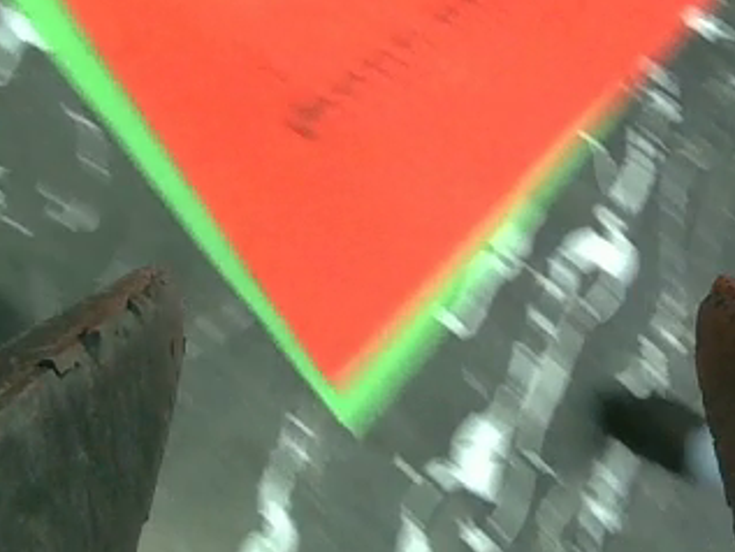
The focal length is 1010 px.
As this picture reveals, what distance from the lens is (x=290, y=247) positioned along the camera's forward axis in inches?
8.90

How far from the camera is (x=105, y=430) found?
0.399ft

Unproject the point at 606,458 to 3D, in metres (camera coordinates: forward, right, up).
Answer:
(0.280, 0.067, -0.050)

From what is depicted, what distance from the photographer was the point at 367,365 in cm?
23.6

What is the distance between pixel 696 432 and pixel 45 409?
0.227m

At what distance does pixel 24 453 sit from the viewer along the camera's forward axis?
10.0 centimetres

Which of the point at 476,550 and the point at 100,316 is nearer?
the point at 100,316

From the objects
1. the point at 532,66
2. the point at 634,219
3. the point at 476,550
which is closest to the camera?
the point at 476,550

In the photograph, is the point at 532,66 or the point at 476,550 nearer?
the point at 476,550

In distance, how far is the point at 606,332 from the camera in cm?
28.5

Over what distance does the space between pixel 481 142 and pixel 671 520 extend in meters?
0.125

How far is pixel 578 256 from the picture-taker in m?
0.281

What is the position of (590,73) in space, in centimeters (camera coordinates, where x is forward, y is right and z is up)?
(29.3, 6.7, 6.1)

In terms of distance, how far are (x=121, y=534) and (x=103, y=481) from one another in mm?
12

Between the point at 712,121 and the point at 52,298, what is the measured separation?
227 millimetres

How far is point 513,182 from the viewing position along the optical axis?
269 mm

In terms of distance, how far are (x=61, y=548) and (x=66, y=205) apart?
101 mm

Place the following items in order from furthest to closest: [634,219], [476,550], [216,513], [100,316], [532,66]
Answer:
[634,219] → [532,66] → [476,550] → [216,513] → [100,316]

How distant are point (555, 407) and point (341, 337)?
71 mm

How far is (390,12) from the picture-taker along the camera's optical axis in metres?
0.250

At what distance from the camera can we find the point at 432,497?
24.3 centimetres

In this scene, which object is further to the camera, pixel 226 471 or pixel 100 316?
pixel 226 471

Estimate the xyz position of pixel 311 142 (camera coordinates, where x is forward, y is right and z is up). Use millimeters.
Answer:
(232, -12, 31)
